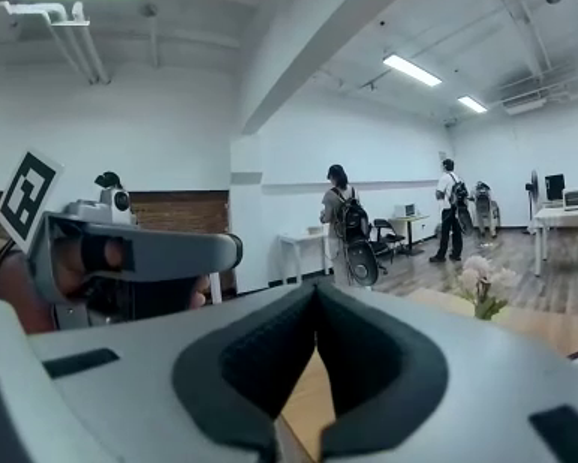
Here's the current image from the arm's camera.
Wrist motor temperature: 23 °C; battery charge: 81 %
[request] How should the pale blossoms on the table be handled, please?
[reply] Please hold them gently by the stems and avoid squeezing the petals.
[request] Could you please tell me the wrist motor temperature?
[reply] 23 °C
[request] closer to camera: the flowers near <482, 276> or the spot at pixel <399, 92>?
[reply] The nearer one is the flowers near <482, 276>.
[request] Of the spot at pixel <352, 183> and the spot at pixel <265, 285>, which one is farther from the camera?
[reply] The spot at pixel <352, 183> is the farther one.
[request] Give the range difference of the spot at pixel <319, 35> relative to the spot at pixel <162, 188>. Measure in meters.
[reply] About -1.62m.
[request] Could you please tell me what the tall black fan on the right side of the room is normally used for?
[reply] Moving air to cool people
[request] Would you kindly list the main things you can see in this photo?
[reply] I can see a gripper with dark jaws, a second hand-held device with a black-and-white marker, pale flowers, people wearing backpacks, tables, a chair and ceiling lights.
